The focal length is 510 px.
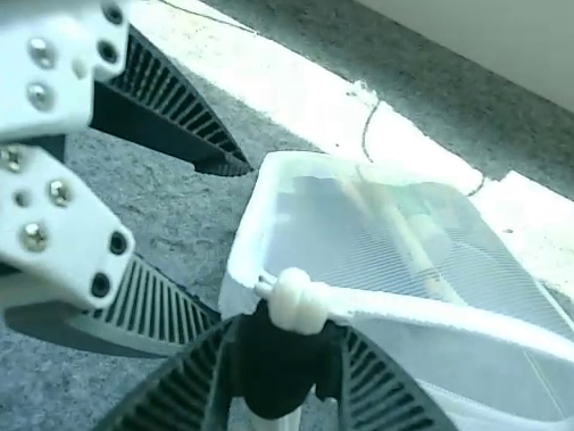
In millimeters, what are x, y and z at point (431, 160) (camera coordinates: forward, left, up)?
(371, -105, 40)

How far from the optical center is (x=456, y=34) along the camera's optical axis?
0.464 metres

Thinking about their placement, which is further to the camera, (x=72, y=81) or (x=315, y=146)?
(x=315, y=146)

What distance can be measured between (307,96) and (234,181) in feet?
0.351

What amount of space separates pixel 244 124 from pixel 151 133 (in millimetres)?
205

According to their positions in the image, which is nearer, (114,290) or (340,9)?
(114,290)

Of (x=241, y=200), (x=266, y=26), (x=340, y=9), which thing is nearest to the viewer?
(x=241, y=200)

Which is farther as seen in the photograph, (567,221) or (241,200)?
(567,221)

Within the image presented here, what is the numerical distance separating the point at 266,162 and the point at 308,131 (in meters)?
0.057

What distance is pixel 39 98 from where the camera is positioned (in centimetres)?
10.6

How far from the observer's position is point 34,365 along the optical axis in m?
0.232

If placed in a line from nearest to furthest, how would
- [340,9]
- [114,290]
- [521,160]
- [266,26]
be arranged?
[114,290] < [521,160] < [266,26] < [340,9]

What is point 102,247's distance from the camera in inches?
4.57

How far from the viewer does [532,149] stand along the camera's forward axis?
40.3 cm

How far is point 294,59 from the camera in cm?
41.5

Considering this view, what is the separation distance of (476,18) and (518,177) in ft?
0.520

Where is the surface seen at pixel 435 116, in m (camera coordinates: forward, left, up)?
(0.405, -0.118, 0.078)

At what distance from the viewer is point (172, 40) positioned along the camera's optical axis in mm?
398

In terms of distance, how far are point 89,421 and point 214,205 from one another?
13.4 cm

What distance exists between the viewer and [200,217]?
0.299 metres

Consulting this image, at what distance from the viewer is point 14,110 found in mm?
97

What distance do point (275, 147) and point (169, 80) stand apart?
0.194m

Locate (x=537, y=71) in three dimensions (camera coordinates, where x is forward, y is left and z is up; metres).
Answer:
(0.446, -0.219, 0.126)
